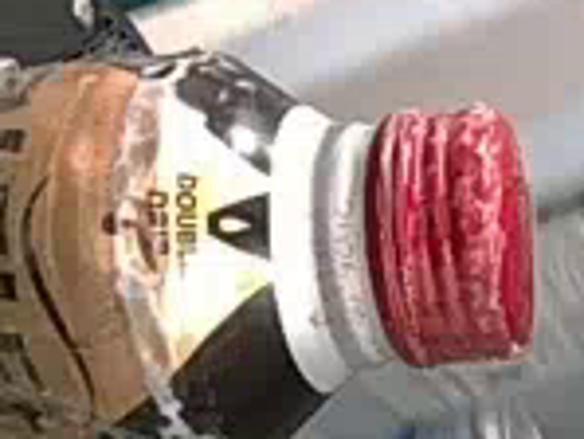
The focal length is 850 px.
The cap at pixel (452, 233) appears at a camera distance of 10.8 cm.
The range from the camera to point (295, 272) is 11.7 cm.
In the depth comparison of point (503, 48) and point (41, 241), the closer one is point (41, 241).
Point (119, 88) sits 12.5 cm from the camera.
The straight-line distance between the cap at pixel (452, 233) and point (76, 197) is 4.9 cm.
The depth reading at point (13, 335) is 12.4 cm.
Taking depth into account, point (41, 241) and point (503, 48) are 16.8 cm apart.
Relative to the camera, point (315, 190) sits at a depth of 11.9 cm.
